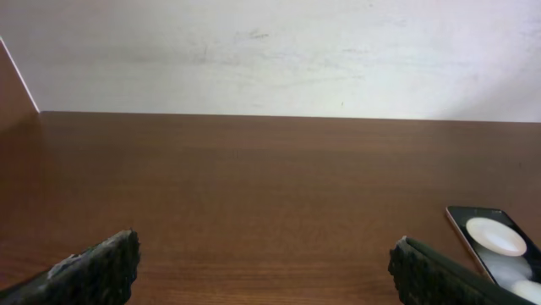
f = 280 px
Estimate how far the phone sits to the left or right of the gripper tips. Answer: 25.2 cm right.
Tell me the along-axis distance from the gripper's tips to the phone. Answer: 14.4 cm.
